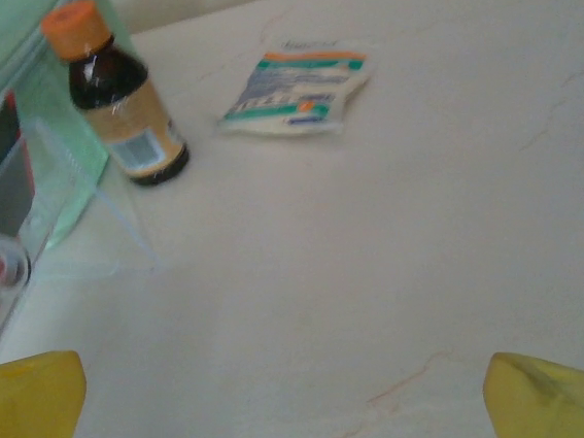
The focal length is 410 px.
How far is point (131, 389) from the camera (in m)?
0.176
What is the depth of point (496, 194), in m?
0.192
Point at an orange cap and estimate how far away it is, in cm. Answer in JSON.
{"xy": [75, 29], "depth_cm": 18.8}
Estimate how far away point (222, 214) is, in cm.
22.6
